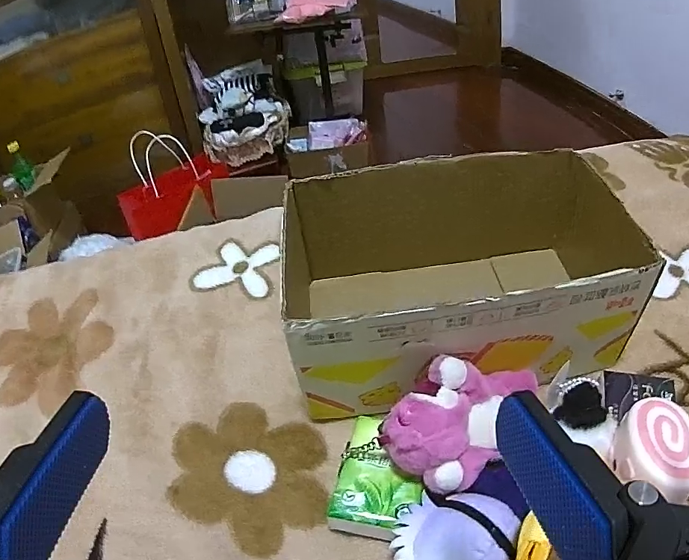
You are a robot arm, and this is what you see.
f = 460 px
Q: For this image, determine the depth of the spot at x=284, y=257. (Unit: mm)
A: 282mm
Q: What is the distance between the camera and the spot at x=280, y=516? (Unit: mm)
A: 269mm
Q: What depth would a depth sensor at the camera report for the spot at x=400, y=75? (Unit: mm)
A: 2029mm
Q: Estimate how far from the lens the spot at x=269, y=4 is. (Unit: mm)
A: 1114mm
